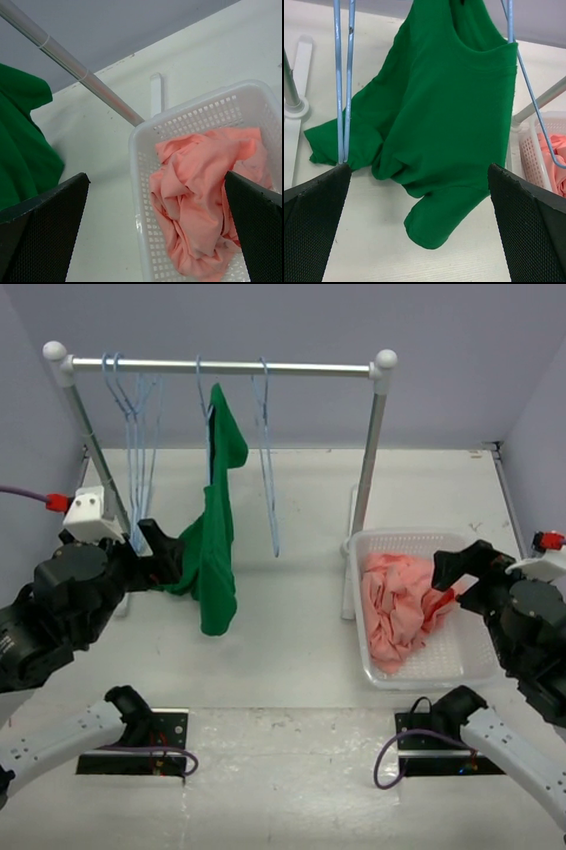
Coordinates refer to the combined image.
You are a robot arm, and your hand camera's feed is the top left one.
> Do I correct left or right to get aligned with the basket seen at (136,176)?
Confirmed: left.
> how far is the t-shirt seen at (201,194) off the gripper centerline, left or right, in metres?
Should be 0.061 metres right.
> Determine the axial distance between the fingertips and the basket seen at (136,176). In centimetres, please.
13.7 centimetres in the pointing direction.
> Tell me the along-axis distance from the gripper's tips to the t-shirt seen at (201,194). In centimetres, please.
7.4 centimetres from the fingertips.
